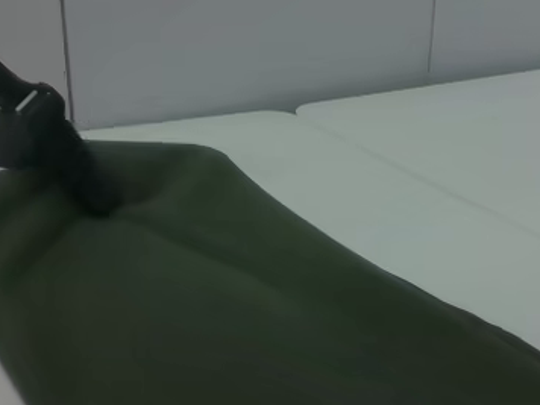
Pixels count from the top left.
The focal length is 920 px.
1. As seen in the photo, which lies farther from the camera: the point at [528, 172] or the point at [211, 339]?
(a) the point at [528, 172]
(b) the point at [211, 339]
a
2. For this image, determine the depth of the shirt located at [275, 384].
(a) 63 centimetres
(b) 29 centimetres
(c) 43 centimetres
c
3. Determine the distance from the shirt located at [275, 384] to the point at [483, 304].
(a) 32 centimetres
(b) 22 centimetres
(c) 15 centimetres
c
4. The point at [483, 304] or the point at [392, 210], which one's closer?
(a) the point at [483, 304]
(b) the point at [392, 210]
a
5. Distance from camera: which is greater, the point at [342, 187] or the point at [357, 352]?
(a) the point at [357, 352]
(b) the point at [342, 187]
b
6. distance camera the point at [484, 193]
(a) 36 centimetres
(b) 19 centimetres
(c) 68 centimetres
c
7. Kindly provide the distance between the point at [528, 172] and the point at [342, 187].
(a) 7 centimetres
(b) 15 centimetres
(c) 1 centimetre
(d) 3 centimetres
b
